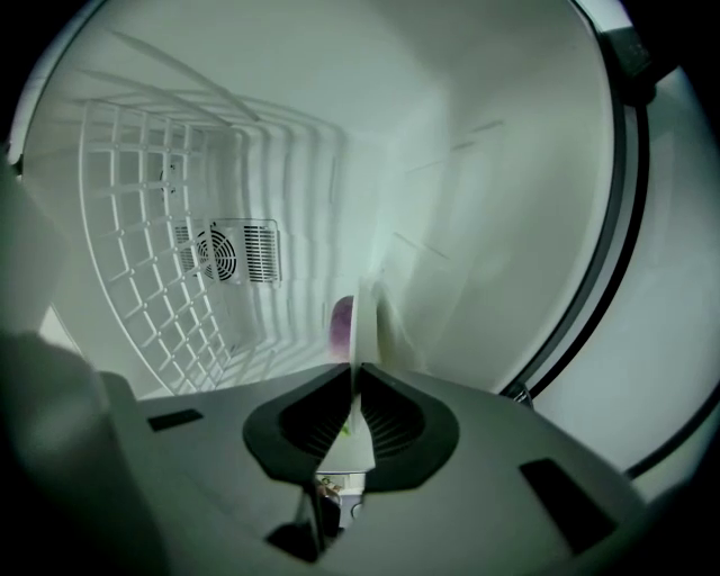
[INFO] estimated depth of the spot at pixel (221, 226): 0.197 m
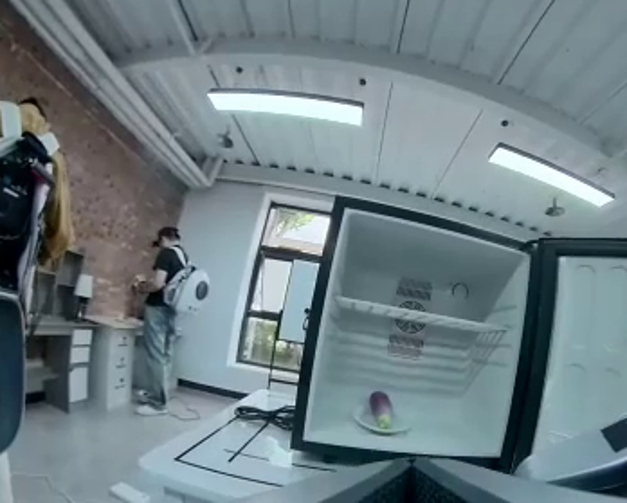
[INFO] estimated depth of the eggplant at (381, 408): 0.512 m
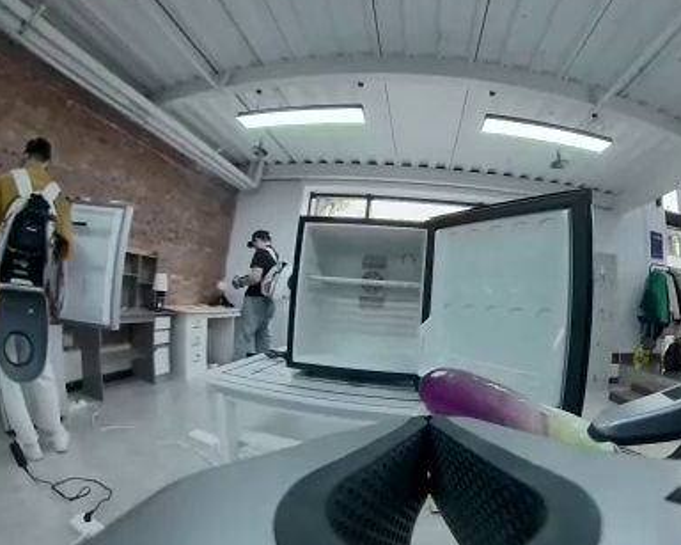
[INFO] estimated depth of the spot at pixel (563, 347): 0.351 m
